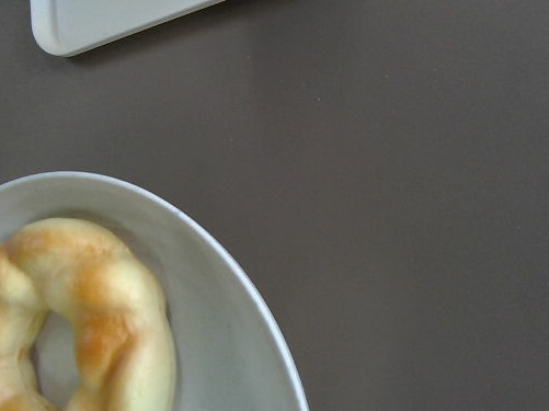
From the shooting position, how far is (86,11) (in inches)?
14.80

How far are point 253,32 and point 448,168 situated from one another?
15.1 cm

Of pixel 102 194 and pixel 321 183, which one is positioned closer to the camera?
pixel 102 194

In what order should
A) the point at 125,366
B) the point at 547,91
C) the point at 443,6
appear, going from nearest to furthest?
the point at 125,366 < the point at 547,91 < the point at 443,6

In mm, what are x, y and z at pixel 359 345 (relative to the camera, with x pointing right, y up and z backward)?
(48, -79, -286)

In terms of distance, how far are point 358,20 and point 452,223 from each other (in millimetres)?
131

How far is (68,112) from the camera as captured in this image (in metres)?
0.379

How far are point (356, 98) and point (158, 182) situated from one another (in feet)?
0.472

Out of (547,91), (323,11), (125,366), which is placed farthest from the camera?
(323,11)

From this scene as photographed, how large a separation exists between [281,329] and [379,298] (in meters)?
0.062

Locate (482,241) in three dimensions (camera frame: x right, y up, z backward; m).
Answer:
(0.109, -0.019, -0.268)

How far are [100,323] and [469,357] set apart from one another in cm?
18.9

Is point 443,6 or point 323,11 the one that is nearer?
point 443,6

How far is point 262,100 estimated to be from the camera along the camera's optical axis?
321 millimetres

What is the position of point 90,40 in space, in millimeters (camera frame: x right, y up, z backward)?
(-136, 122, -370)

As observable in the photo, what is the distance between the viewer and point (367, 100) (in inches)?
11.65

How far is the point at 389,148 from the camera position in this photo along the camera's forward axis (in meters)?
0.289

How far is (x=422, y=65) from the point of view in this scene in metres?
0.286

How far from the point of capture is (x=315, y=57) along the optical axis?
31.0 cm

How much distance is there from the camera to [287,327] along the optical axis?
303 millimetres

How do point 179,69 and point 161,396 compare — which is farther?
point 179,69

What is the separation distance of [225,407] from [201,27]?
0.254 meters

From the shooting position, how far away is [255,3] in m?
0.328
